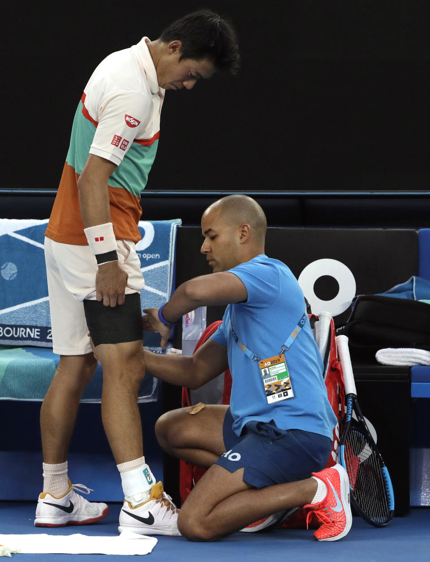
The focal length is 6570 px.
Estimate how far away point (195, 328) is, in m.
21.700
